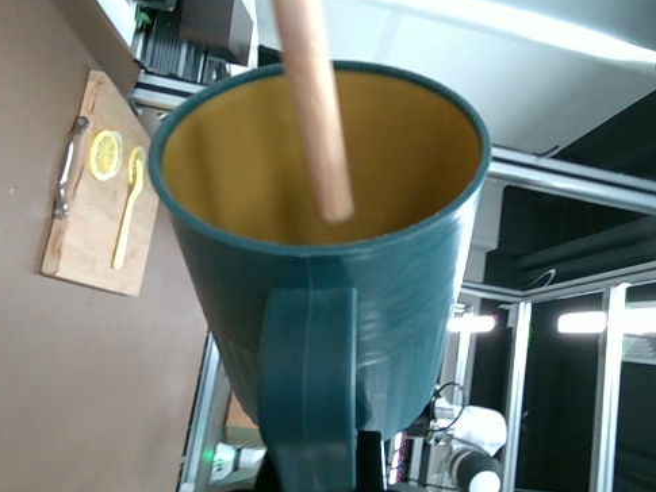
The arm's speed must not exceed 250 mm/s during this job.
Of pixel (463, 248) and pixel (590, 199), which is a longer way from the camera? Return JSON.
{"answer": "pixel (590, 199)"}

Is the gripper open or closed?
The gripper appears to be closed around the handle of the mug.

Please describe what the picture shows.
A large teal mug with a yellow-brown interior and a wooden rod extending into view above it fills the centre, with a wooden cutting board holding a lemon slice and a yellow utensil on a brown surface to the left, and metal framing and robotic equipment in the background.

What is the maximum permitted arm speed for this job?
250 mm/s

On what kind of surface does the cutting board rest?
A plain brown tabletop

